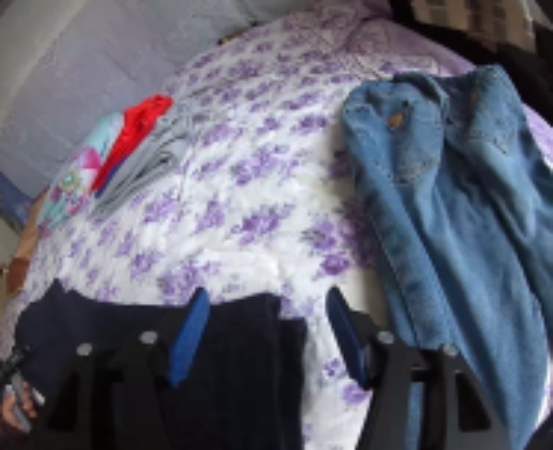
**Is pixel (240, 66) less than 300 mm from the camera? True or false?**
False.

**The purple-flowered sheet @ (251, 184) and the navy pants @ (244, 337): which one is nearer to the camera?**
The navy pants is closer to the camera.

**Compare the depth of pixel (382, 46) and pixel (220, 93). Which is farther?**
I'd go with pixel (220, 93).

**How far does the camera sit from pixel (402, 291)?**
That's 114 mm.

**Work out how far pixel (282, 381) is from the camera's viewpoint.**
I'd say 125 mm.

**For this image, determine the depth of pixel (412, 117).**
I'd say 194 mm.

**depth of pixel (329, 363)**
I'd estimate 125 mm.

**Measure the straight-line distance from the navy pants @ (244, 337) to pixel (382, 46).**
That's roughly 593 mm.

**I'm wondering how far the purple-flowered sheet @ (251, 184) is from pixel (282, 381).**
Estimated: 203 mm.

